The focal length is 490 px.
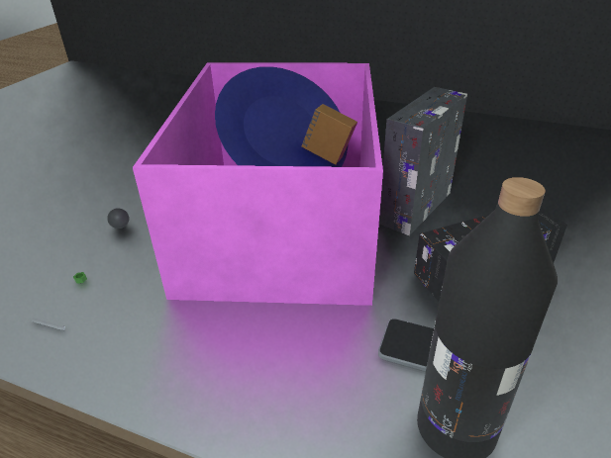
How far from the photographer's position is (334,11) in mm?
1247

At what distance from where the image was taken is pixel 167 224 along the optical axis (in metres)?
0.64

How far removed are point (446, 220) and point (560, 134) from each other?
485 mm

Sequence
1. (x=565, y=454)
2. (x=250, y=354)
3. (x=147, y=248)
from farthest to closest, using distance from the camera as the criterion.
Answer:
1. (x=147, y=248)
2. (x=250, y=354)
3. (x=565, y=454)

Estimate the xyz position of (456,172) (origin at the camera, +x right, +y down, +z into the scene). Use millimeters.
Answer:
(309, -116, 1007)

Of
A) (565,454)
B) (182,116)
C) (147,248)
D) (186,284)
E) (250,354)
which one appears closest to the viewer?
(565,454)

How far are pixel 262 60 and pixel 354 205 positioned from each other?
93.0 centimetres

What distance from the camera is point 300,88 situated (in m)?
0.82

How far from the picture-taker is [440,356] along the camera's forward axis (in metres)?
0.46

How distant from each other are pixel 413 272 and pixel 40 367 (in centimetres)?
53.3

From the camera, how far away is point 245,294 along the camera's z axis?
0.71 metres

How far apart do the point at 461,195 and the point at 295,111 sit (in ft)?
1.19

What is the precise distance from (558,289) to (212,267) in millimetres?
505

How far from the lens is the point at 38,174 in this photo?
1.04m

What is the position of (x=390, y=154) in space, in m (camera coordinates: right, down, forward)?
(0.135, -0.118, 0.777)

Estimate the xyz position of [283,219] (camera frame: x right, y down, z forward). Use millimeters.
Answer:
(-28, -13, 625)

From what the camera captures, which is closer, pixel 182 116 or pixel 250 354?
pixel 250 354

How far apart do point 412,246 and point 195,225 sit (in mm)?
365

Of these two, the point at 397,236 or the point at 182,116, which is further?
the point at 397,236

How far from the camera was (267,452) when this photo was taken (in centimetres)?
52.9

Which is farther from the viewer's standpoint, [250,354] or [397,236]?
[397,236]

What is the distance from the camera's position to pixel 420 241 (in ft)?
2.35

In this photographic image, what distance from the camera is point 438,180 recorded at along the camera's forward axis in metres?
0.86
